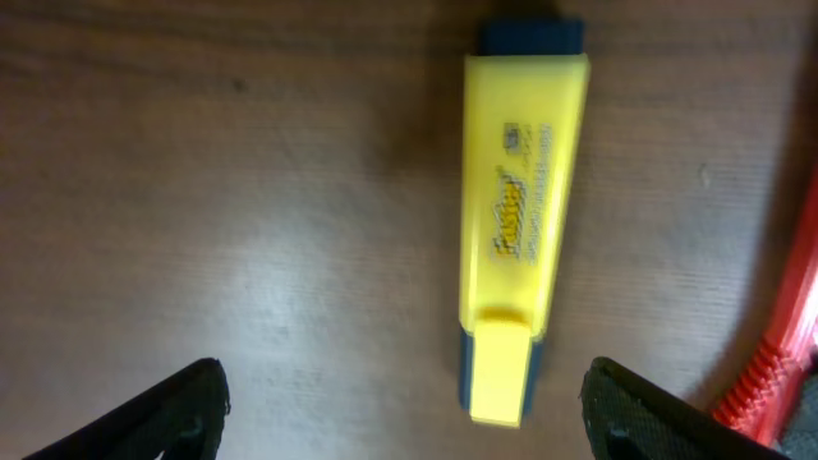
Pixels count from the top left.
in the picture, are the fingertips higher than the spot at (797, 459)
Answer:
yes
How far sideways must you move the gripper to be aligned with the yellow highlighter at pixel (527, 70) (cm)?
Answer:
right: 2.5 centimetres
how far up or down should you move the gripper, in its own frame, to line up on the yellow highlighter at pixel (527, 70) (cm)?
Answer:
up: 6.4 centimetres
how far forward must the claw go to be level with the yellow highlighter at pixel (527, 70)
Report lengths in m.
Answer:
0.021 metres
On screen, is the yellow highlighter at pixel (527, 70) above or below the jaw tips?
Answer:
above
